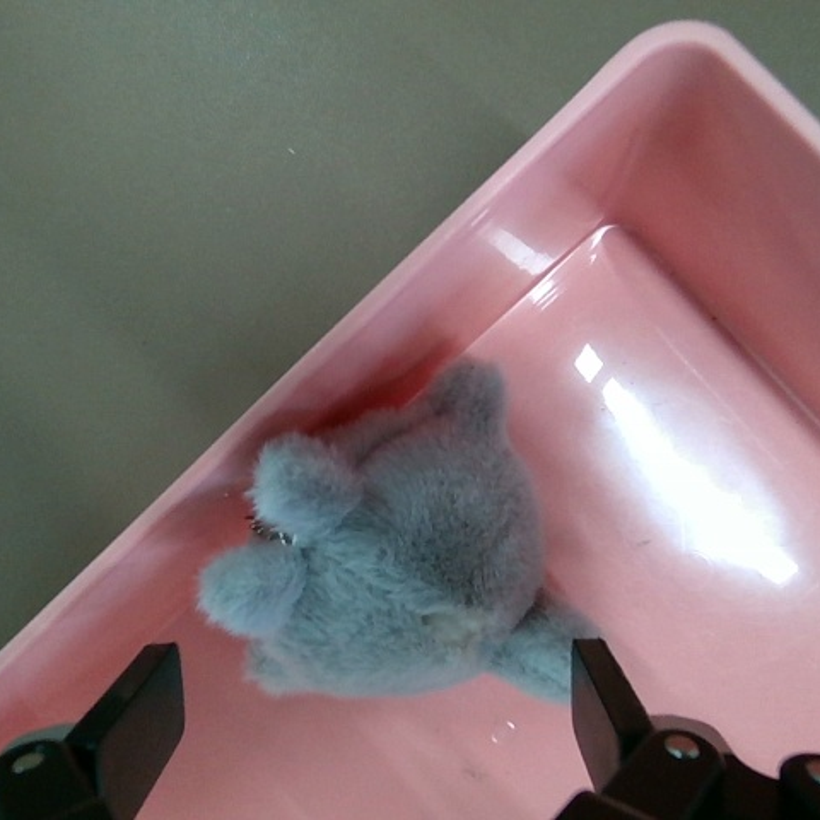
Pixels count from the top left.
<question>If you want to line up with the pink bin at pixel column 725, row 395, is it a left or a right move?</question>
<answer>right</answer>
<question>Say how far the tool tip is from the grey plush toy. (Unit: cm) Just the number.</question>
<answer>2.6</answer>
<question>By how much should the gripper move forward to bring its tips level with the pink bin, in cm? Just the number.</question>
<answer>6.0</answer>
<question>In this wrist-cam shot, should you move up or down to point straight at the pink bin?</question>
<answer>up</answer>
